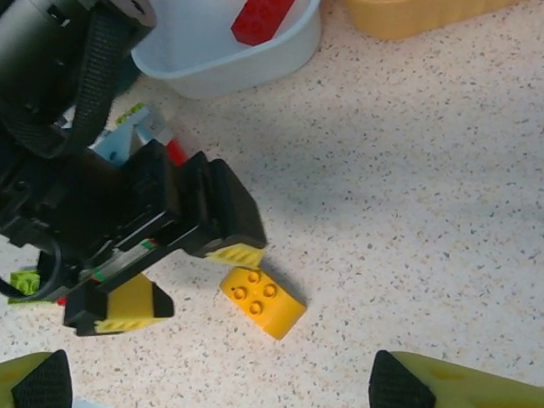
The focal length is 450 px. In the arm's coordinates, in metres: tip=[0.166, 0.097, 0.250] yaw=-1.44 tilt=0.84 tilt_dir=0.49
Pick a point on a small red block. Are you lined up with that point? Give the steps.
Small red block: at (261, 17)
Where the gripper would land if lowered vertically: (350, 358)
Error right in the image ≈ -0.043 m
Error up in the image ≈ 0.281 m
Image right, in the arm's axes = (cos(yaw), sin(yaw)) = (cos(-1.44), sin(-1.44)) = (0.130, -0.991)
Image up, in the arm's axes = (-sin(yaw), cos(yaw)) = (0.991, 0.130)
Move = error right × image right + error up × image up = -0.043 × (0.130, -0.991) + 0.281 × (0.991, 0.130) = (0.273, 0.079) m
Goal = tip + move = (0.166, 0.097) + (0.273, 0.079) = (0.439, 0.176) m
Length of the move = √(0.273² + 0.079²) = 0.284 m
Lined up (within 0.02 m)? 0.284 ≥ 0.02, so no
